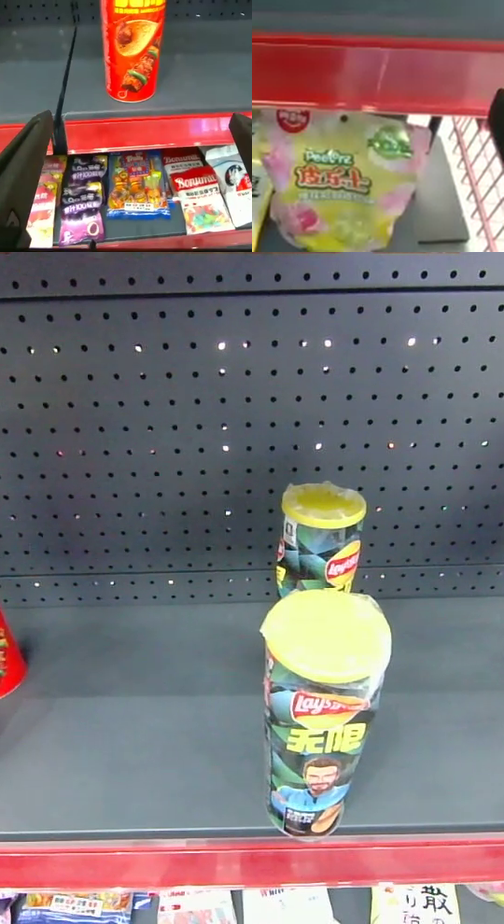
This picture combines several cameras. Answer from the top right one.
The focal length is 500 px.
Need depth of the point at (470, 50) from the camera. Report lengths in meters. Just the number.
0.259
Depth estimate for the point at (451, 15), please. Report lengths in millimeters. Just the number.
261
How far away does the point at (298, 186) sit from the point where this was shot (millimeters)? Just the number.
536
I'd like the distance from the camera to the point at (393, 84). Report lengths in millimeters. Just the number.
263
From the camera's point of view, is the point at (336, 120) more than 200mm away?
Yes
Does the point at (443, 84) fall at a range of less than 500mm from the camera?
Yes
